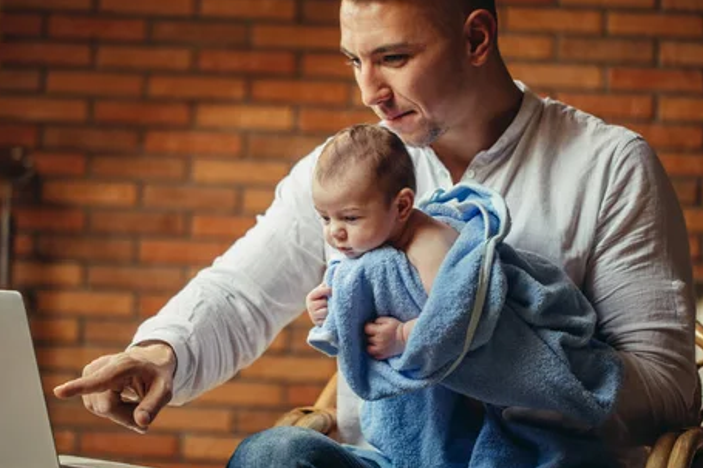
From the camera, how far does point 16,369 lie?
1.23 m

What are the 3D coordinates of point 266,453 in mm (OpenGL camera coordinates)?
(-99, -256, -1385)

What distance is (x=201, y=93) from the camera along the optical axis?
324 centimetres

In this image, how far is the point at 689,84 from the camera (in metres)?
3.21

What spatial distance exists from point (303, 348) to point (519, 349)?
72.6 inches

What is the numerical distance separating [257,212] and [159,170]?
0.29 m

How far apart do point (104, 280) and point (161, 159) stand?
1.19 feet

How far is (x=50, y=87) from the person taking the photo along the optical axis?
3.24 meters

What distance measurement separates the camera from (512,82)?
1741mm

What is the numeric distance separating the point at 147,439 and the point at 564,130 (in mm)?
1847

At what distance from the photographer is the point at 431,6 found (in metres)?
1.61

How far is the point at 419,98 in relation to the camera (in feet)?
5.25

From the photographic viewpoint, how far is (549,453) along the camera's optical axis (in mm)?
1439

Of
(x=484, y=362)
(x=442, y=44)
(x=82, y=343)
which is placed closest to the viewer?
(x=484, y=362)

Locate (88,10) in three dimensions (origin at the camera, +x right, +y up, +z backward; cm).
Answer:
(-72, 61, -325)

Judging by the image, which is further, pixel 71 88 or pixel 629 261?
pixel 71 88

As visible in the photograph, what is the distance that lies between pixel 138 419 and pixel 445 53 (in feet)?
2.09

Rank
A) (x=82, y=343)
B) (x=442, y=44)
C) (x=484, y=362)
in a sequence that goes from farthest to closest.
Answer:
1. (x=82, y=343)
2. (x=442, y=44)
3. (x=484, y=362)

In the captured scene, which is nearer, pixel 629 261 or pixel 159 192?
pixel 629 261

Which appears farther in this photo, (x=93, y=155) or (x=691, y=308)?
(x=93, y=155)

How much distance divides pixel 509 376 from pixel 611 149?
0.42m

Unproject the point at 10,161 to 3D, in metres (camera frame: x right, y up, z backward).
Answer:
(-0.88, 0.19, -3.08)

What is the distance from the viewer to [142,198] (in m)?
3.22
